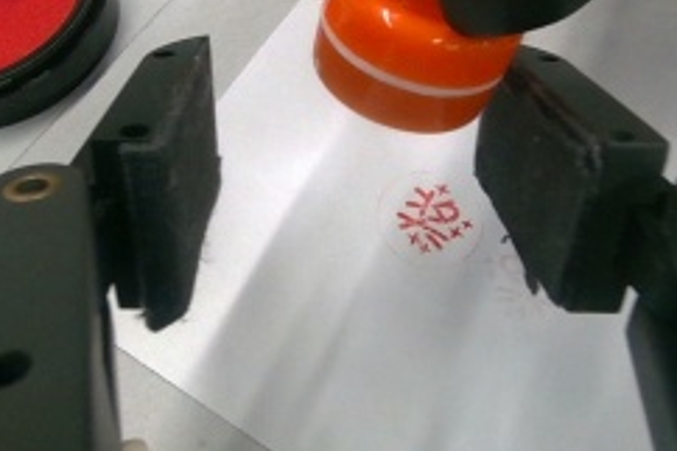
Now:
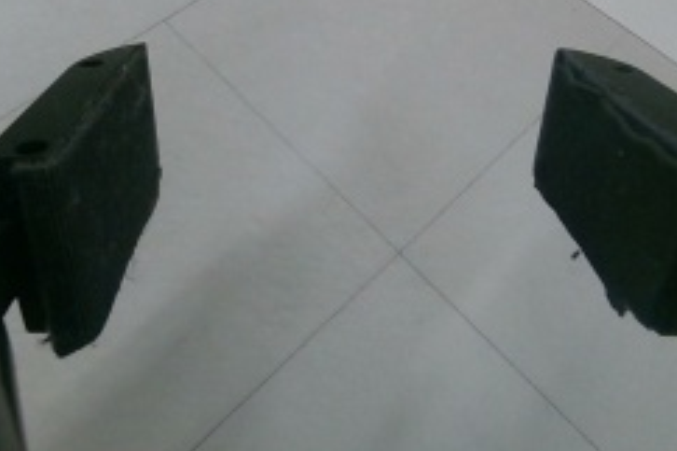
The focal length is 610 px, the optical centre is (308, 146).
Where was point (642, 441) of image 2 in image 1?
out of view
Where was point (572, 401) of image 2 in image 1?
out of view
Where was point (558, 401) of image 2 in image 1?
out of view
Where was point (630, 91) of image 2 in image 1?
on the gripper
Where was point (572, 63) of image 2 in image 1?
on the gripper
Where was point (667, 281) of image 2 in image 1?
on the gripper
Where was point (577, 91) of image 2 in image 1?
on the gripper
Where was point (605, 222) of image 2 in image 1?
on the gripper
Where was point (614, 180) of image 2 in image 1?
on the gripper
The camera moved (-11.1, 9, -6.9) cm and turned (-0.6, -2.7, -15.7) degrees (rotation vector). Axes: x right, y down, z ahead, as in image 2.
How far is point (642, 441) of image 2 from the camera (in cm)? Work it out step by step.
Same point in image 1: out of view, so can't triangulate
Depth ≈ 12.7 cm
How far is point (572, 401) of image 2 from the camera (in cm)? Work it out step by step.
Same point in image 1: out of view, so can't triangulate
Depth ≈ 13.0 cm
